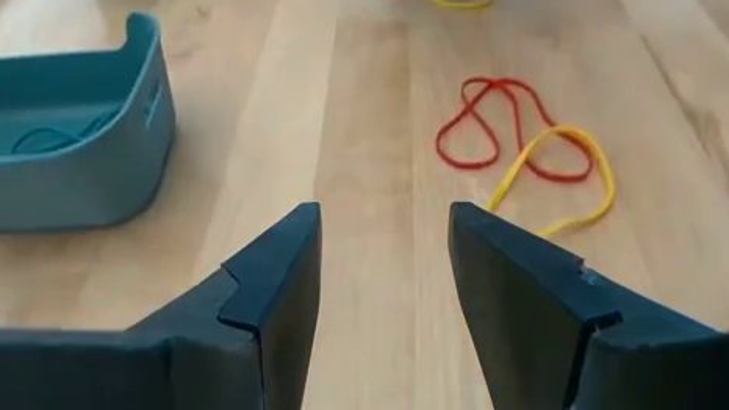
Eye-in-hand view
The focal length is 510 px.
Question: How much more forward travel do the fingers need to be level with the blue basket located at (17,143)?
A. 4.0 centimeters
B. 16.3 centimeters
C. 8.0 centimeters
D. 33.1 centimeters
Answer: B

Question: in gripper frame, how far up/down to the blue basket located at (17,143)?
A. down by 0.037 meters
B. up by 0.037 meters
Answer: A

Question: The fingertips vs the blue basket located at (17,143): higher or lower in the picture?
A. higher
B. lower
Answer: B

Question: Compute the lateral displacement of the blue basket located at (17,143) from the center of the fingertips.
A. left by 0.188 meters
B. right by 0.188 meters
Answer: A

